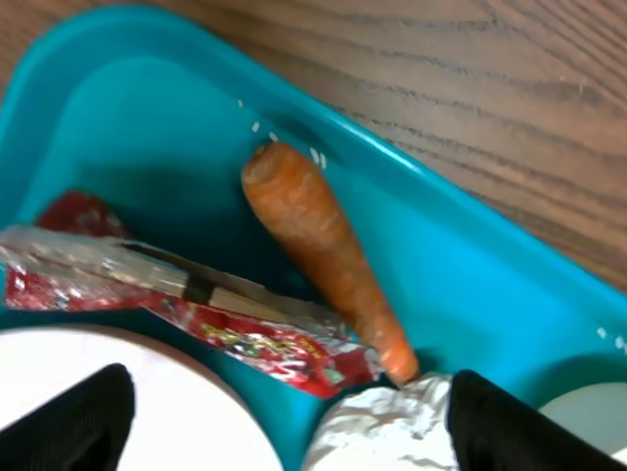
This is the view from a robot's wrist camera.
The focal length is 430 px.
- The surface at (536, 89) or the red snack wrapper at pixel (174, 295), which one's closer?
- The red snack wrapper at pixel (174, 295)
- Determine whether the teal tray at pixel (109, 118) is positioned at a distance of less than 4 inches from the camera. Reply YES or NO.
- NO
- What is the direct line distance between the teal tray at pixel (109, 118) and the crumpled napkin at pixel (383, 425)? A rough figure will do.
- 7 inches
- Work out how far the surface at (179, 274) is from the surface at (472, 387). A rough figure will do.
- 4 inches
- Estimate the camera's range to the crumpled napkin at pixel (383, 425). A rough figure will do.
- 7 inches
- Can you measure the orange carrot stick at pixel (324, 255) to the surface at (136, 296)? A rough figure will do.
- 3 inches
